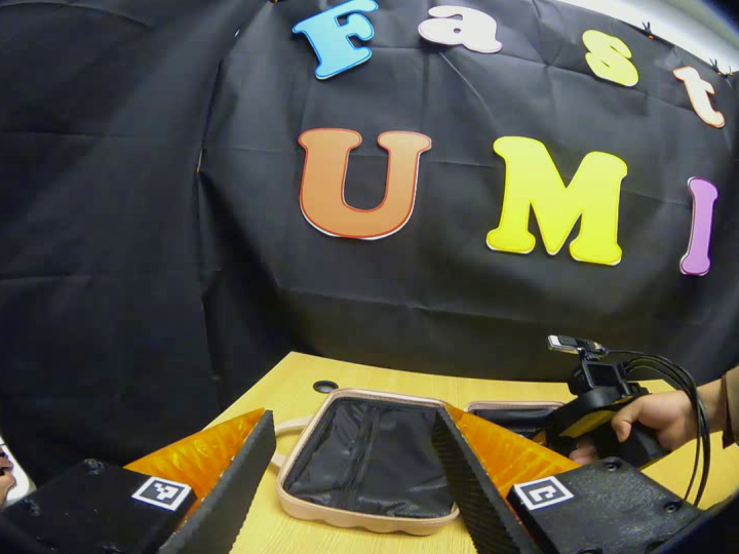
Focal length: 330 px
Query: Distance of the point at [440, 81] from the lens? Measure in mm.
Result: 609mm
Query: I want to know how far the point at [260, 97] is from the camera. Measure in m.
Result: 0.662m
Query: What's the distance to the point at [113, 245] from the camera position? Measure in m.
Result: 0.539m
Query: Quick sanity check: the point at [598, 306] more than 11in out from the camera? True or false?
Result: true
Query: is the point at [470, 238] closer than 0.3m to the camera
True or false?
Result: false
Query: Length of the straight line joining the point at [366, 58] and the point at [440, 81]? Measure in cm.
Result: 19.7cm
